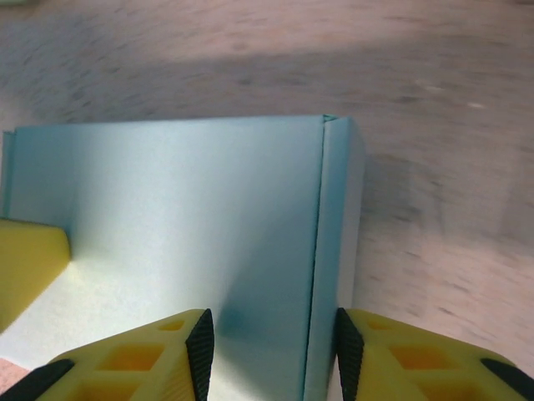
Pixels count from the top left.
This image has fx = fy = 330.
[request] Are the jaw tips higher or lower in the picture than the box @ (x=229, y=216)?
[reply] Lower.
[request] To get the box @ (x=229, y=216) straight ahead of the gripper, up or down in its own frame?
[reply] Up.
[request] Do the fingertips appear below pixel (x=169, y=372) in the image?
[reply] No.
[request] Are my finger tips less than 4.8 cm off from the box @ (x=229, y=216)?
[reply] Yes.
